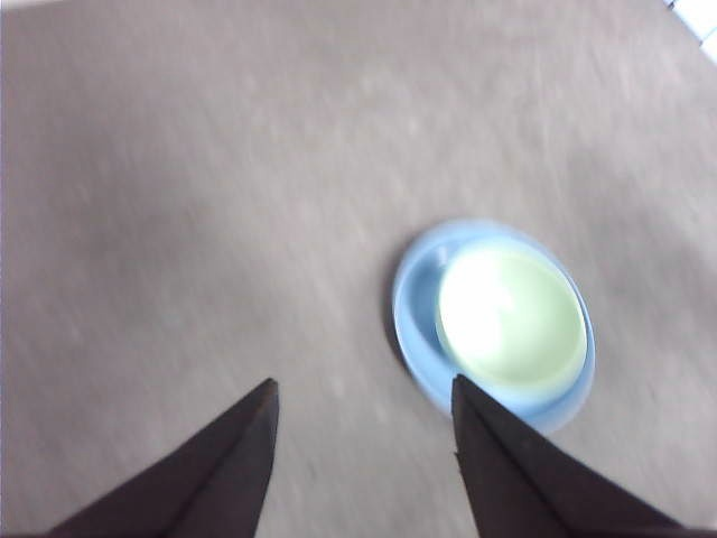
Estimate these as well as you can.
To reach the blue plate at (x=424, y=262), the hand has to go right.
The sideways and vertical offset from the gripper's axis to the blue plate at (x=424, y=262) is 5.3 centimetres right and 9.0 centimetres down.
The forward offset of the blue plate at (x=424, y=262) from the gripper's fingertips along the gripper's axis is 34.5 centimetres.
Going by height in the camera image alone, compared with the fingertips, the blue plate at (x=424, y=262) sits higher.
